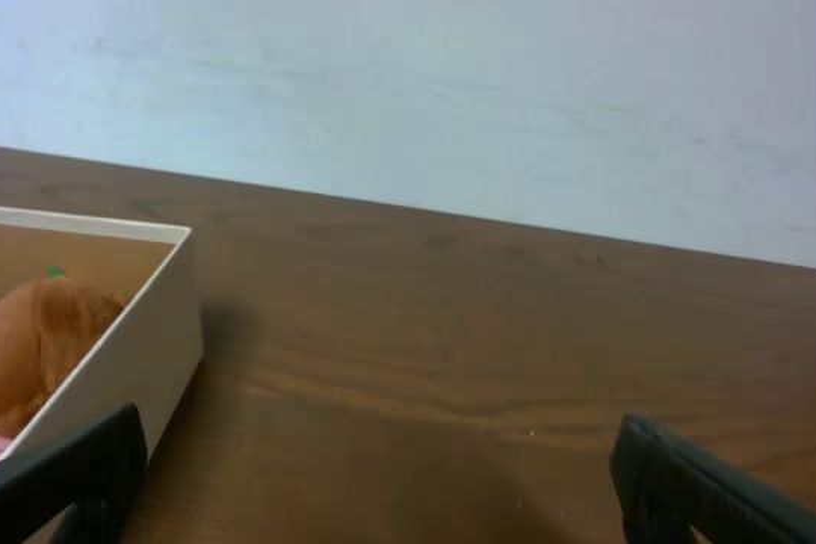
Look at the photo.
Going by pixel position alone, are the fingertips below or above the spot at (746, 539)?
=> In the photo, the fingertips are above the spot at (746, 539).
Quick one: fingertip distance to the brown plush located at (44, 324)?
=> I estimate 20.5 centimeters.
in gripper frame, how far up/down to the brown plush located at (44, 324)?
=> It's 4.7 centimeters down.
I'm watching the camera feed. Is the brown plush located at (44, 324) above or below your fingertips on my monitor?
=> In the picture, the brown plush located at (44, 324) is above the fingertips.
